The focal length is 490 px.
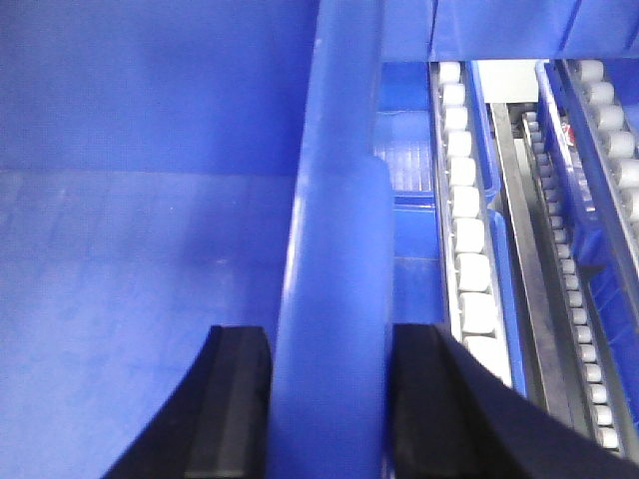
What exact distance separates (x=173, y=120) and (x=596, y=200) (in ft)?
1.259

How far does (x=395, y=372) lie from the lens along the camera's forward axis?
0.097 meters

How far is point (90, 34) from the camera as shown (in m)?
0.228

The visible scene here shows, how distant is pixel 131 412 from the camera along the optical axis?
25.4cm

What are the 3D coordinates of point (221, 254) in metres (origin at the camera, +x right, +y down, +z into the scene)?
(-0.057, 0.019, 0.296)

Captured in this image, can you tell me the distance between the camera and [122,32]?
0.742 ft

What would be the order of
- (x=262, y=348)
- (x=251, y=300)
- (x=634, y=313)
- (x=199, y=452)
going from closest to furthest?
1. (x=199, y=452)
2. (x=262, y=348)
3. (x=251, y=300)
4. (x=634, y=313)

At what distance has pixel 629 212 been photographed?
1.421ft

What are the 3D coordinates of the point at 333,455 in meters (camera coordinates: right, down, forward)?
(0.003, 0.043, 0.091)

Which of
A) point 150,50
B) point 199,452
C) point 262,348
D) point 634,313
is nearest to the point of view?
point 199,452

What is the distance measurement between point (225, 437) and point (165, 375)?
8.02 inches

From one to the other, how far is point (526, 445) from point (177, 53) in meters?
0.221

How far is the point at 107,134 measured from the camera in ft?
0.955

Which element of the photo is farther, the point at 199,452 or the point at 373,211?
the point at 373,211

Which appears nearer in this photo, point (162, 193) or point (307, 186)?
point (307, 186)

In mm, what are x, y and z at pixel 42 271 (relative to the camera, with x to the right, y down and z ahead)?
(-164, 30, 298)

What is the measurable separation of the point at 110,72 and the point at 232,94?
6.0 cm

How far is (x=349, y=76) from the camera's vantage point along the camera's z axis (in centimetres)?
13.3

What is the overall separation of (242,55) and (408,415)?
0.191 m

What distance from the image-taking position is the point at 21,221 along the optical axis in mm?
319

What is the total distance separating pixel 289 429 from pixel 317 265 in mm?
33

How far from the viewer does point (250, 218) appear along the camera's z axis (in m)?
0.309

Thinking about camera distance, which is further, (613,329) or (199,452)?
(613,329)
